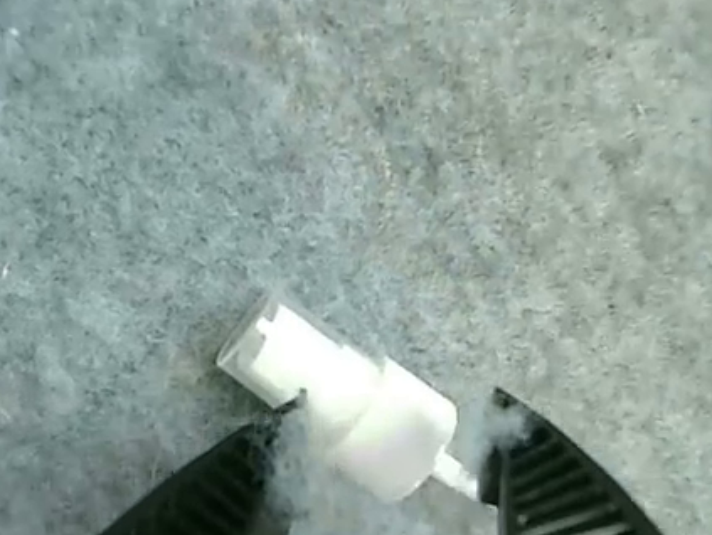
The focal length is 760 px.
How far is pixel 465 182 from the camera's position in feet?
0.495

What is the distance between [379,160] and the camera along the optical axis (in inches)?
5.78

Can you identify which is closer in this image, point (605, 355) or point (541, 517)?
point (541, 517)

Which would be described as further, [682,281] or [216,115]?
[682,281]

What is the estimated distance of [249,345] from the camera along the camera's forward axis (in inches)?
5.43

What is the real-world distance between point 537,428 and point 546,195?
0.178 feet

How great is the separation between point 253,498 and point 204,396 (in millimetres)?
43

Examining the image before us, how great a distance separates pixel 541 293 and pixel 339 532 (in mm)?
67

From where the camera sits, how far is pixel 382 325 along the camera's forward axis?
0.154 meters

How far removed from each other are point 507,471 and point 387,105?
0.071 metres

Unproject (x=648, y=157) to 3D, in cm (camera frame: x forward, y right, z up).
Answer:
(15.7, 5.9, 2.2)

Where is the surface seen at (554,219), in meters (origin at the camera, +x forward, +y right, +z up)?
(0.156, 0.040, 0.010)

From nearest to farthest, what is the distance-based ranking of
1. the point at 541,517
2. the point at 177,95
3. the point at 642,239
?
the point at 541,517 → the point at 177,95 → the point at 642,239

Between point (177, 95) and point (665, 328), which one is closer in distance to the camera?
point (177, 95)

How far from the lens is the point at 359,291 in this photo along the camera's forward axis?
15.2cm

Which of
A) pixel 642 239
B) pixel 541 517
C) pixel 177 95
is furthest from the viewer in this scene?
pixel 642 239

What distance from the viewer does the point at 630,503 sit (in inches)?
3.89

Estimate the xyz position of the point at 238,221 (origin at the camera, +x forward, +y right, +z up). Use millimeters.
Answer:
(144, -22, 9)

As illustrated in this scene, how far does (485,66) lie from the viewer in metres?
0.147

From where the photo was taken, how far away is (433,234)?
0.498 feet

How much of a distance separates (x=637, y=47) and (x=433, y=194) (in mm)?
48

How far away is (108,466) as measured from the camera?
149 millimetres
